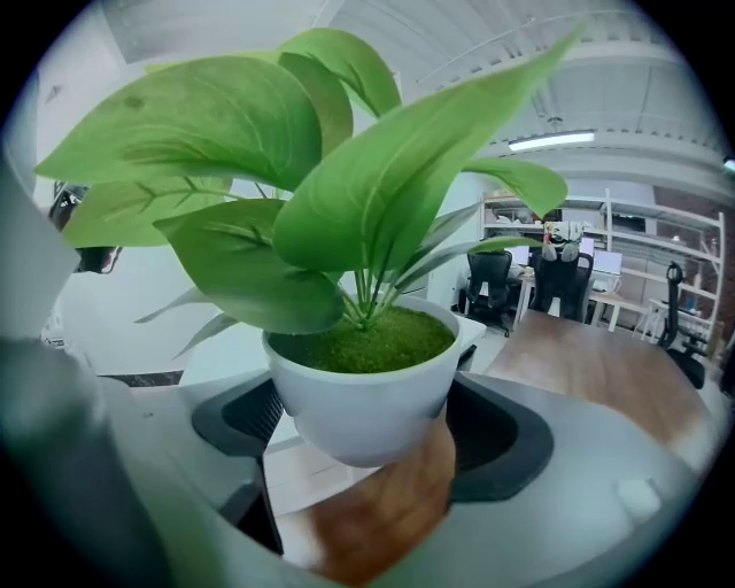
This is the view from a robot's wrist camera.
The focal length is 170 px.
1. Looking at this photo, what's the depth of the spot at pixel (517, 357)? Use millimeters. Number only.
278
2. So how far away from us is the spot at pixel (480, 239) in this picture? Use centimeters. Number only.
258
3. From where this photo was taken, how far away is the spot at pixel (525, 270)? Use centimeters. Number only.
168
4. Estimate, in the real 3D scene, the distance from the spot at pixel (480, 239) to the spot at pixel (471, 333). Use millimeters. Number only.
2970
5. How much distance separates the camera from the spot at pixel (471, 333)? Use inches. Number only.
14
